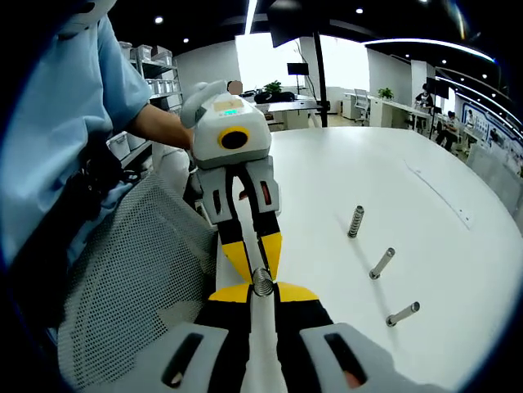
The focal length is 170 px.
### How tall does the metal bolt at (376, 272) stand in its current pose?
0.057 meters

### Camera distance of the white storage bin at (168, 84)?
1.932 meters

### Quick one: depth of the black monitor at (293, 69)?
3.122 meters

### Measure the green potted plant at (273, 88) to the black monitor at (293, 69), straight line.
1.330 meters

